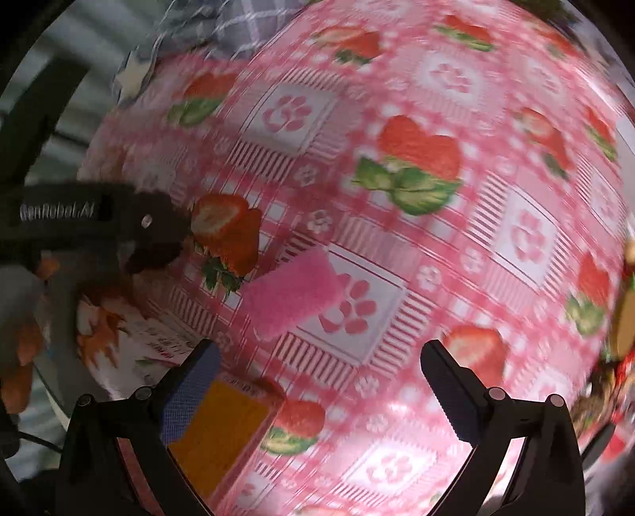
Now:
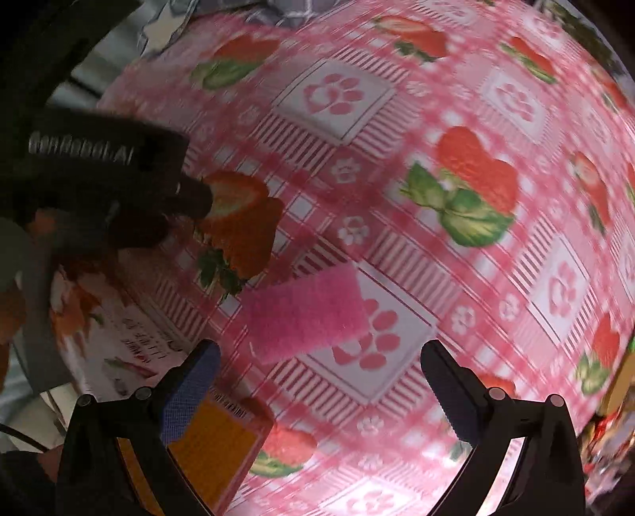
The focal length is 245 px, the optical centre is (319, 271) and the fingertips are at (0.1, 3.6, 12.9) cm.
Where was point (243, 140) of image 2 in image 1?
[221, 166]
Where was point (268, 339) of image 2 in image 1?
[267, 322]
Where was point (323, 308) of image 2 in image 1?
[304, 288]
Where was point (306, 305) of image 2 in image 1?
[290, 287]
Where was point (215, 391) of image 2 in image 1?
[229, 378]
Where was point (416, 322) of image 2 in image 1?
[386, 287]
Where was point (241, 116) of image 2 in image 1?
[217, 147]
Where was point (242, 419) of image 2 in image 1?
[256, 398]
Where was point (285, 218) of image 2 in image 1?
[265, 222]
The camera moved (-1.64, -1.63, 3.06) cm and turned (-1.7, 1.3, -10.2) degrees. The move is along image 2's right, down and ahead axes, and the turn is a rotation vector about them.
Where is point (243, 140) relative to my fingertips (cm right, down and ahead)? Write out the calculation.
In image 1: (221, 166)
Lens distortion: too large to triangulate
Depth ≈ 14.9 cm
Right of the camera ≈ -5.4 cm
Down from the camera ≈ -9.2 cm
From the fingertips = (right, down, depth) − fingertips = (-5.4, -9.2, 14.9) − (0.1, 3.6, 12.9) = (-5.5, -12.8, 2.0) cm
Would the fingertips close on that exact spot? no
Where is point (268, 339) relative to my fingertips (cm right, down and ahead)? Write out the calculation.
In image 1: (267, 322)
Lens distortion: small
Corrected for the turn = (267, 322) rotated by (1.7, -1.3, 10.2) degrees = (254, 304)
Parallax in y = 304 − 339 = -35 px
Pixels from centre = 304 − 271 = 33 px
Depth = (focal length × move down − pixels from centre × move ahead) / parallax = (245 × (-1.63) − 33 × 3.06) / (-35) = (-399.35 − 100.98) / (-35) = -500.33 / (-35) = 14.3 cm
Right of the camera ≈ -3.1 cm
Down from the camera ≈ 4.1 cm
From the fingertips = (right, down, depth) − fingertips = (-3.1, 4.1, 14.3) − (0.1, 3.6, 12.9) = (-3.2, 0.5, 1.4) cm
Would the fingertips close on that exact spot? maybe
